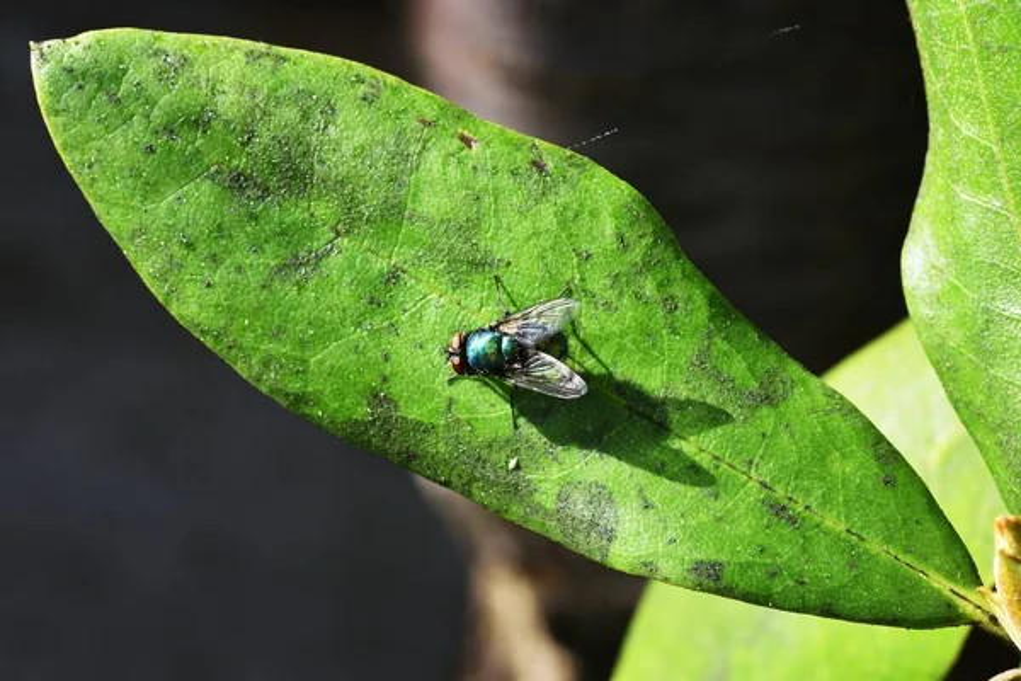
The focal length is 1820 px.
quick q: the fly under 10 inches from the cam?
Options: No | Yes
Yes
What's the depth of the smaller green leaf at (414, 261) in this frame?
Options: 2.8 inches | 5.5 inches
5.5 inches
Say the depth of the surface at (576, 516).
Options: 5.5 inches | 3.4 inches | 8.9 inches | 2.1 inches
5.5 inches
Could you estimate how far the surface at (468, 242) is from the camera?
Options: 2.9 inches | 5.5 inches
5.5 inches
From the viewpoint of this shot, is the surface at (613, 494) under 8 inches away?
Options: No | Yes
Yes
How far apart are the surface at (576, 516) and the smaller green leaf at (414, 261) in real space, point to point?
0.9 inches
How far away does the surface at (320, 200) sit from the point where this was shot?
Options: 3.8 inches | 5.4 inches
5.4 inches
